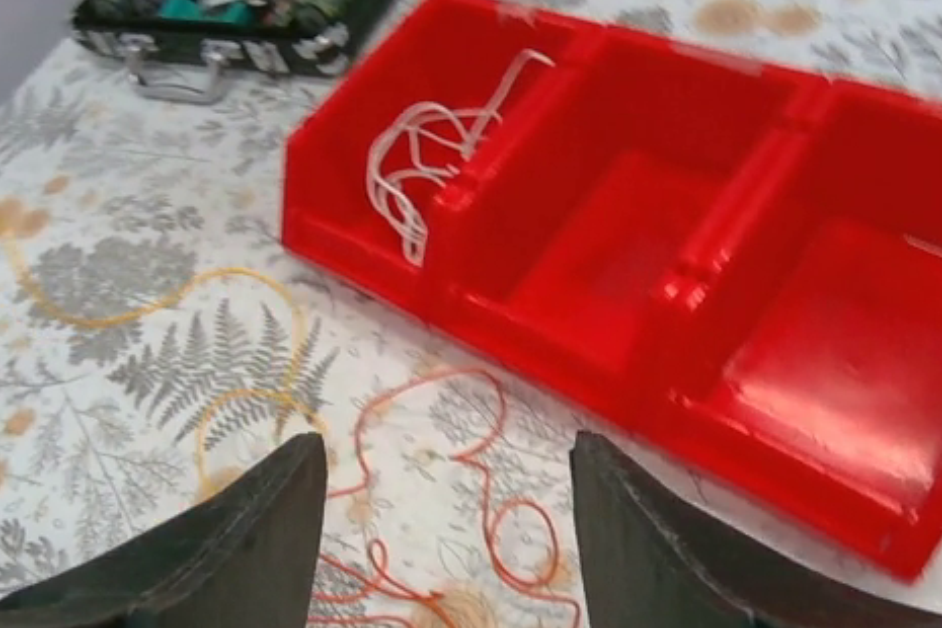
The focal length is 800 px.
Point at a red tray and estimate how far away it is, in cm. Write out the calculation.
Pixel: (803, 278)
Edge pixels: (588, 405), (771, 66)
Apparent span = √((771 − 588)² + (405 − 66)²) = 385 px
Actual span ≈ 17.8 cm
Distance = focal length × actual span ÷ apparent span = 800 × 17.8 ÷ 385 = 37.0 cm
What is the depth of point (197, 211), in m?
0.56
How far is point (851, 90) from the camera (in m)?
0.35
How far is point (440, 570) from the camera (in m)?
0.37
